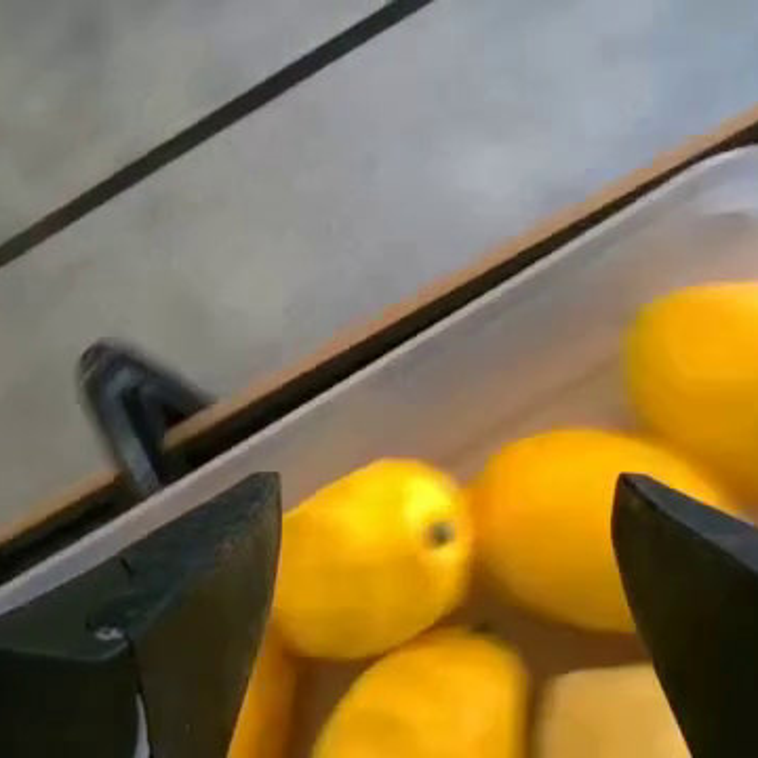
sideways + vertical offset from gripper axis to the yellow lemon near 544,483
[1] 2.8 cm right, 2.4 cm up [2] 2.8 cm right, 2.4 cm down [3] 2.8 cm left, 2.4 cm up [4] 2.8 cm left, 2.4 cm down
[2] 2.8 cm right, 2.4 cm down
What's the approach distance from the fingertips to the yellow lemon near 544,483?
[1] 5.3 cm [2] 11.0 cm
[1] 5.3 cm
